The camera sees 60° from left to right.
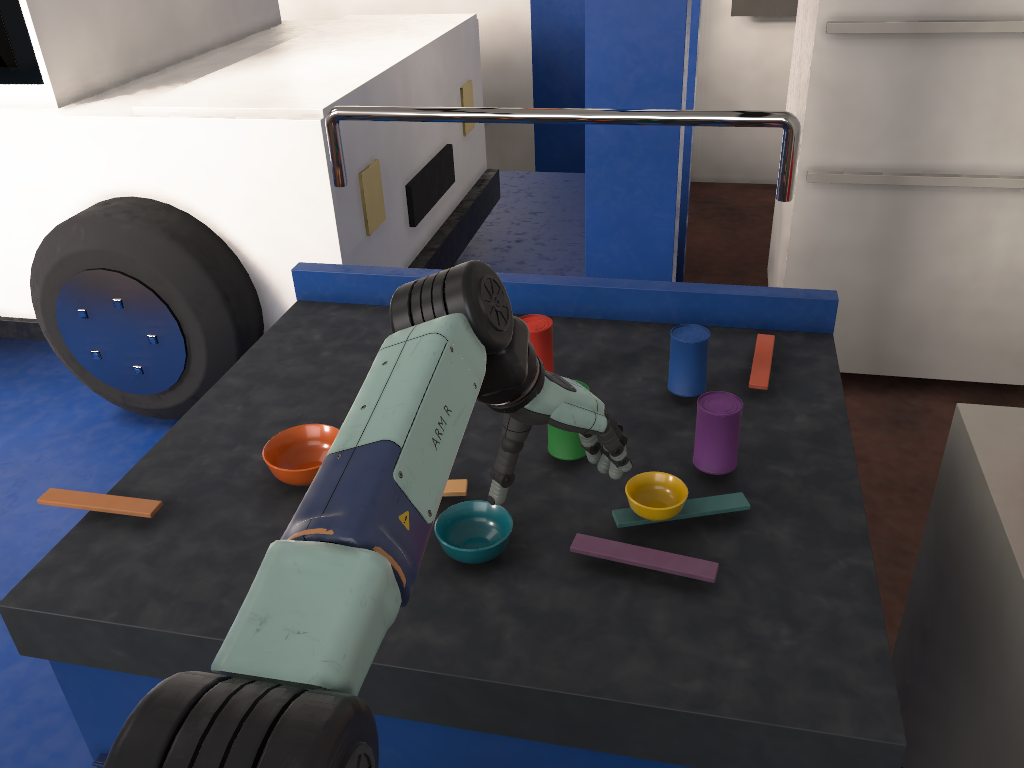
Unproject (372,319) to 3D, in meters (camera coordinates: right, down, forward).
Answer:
(-0.275, -0.127, 1.734)

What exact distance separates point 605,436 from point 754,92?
4.683 meters

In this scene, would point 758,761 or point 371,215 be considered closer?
point 758,761

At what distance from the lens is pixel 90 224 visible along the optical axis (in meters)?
2.141

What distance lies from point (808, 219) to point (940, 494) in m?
1.499

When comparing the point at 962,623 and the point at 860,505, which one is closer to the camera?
the point at 860,505

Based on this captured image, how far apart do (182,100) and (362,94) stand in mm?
440

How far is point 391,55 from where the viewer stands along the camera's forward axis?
8.415 ft

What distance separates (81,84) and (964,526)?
2311mm

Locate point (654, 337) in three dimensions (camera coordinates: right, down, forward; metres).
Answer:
(0.263, -0.086, 1.620)

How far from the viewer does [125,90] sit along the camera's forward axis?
2.398 meters

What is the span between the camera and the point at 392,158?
2489mm

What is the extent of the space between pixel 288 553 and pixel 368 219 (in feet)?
6.411

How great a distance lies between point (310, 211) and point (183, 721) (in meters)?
1.897

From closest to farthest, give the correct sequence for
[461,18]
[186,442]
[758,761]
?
[758,761]
[186,442]
[461,18]

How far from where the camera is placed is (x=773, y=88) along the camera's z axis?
492.8cm

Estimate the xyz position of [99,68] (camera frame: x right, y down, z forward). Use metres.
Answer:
(-1.115, -0.853, 2.377)

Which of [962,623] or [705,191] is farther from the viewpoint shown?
[705,191]

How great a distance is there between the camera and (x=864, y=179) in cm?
277.9

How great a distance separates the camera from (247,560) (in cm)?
114.3

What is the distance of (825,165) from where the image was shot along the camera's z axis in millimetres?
2812

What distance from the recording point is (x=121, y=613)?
1.070 meters

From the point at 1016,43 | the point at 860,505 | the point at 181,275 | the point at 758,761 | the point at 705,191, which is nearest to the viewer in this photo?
the point at 758,761
